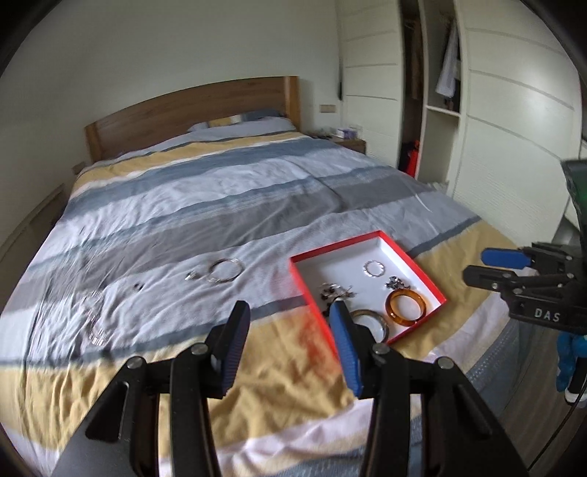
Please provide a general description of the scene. The photo shows a bedroom in which a robot with black grippers is positioned over a large piece of furniture covered in striped fabric. Several small items resembling jewellery lie on the fabric, and others rest in a shallow container. Another robotic arm is visible on the right, and a tall white wardrobe stands open in the background.
Which one is deeper in the image, point column 469, row 149 or point column 409, row 252? point column 469, row 149
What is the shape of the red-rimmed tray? The tray is rectangular.
Can you tell how far point column 390, row 113 is from the camera? 1370 millimeters
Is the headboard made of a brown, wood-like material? Yes, the headboard is brown and has a wood-like appearance.
